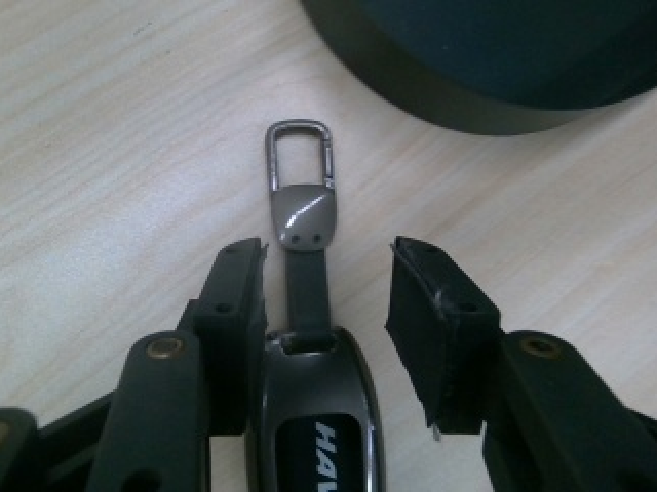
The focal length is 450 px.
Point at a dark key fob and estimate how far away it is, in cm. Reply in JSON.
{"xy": [313, 435], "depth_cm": 11.6}
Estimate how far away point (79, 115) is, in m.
0.139
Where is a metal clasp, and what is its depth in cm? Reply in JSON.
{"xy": [302, 201], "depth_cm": 14.0}
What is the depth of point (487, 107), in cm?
13.1
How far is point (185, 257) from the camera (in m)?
0.143
